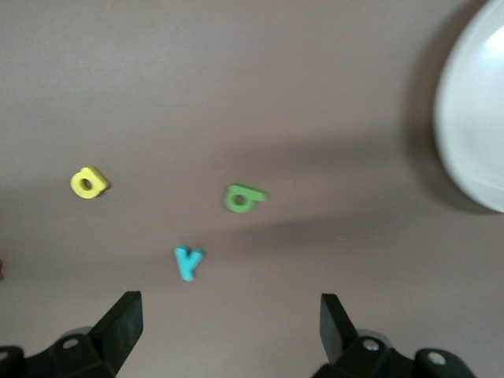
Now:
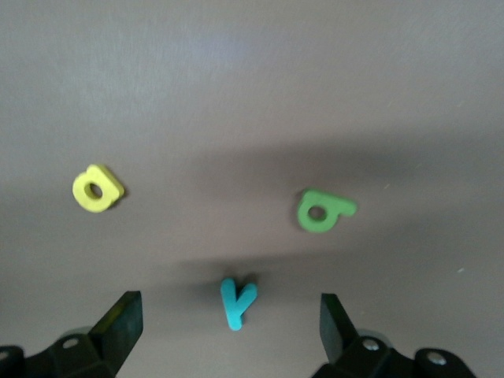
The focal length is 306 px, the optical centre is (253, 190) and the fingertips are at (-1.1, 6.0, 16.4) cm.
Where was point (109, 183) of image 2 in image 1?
[97, 179]
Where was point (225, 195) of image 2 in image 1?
[178, 187]
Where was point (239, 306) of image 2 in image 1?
[189, 264]
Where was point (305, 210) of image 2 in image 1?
[231, 198]
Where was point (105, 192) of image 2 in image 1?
[94, 185]
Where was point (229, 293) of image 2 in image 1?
[182, 254]
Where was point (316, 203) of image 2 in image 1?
[239, 193]
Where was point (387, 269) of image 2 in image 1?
[290, 238]
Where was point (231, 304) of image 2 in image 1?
[183, 262]
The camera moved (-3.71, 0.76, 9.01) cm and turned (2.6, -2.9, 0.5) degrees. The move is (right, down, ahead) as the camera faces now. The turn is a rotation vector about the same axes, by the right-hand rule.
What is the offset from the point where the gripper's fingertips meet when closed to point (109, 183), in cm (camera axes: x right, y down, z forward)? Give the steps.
Match in image 1: (97, 179)
Lens distortion: small, but the shift is too small to rely on once the turn is undone
Depth by eye ≈ 18.0 cm
Right of the camera = (x − centre x) × depth ÷ focal length = (109 − 253) × 18.0 ÷ 306 = -8.5 cm
Down from the camera = (y − centre y) × depth ÷ focal length = (183 − 190) × 18.0 ÷ 306 = -0.4 cm
From the fingertips = (right, down, depth) − fingertips = (-8.5, -0.4, 18.0) − (-1.1, 6.0, 16.4) = (-7.4, -6.4, 1.6) cm
Between the fingers? no
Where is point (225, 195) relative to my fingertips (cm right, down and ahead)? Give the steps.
Match in image 1: (178, 187)
Lens distortion: small
Corrected for the turn = (178, 187) rotated by (-2.6, 2.9, -0.5) degrees = (194, 201)
Shift in x = 194 − 225 = -31 px
Pixels from centre = 194 − 253 = -59 px
Depth = (focal length × move right − pixels from centre × move ahead) ÷ shift = (306 × (-3.71) − (-59) × 9.01) ÷ (-31) = (-1135.26 − (-531.59)) ÷ (-31) = -603.67 ÷ (-31) = 19.5 cm
Right of the camera = (x − centre x) × depth ÷ focal length = (225 − 253) × 19.5 ÷ 306 = -1.8 cm
Down from the camera = (y − centre y) × depth ÷ focal length = (195 − 190) × 19.5 ÷ 306 = 0.3 cm
From the fingertips = (right, down, depth) − fingertips = (-1.8, 0.3, 19.5) − (-1.1, 6.0, 16.4) = (-0.7, -5.7, 3.1) cm
Between the fingers? no
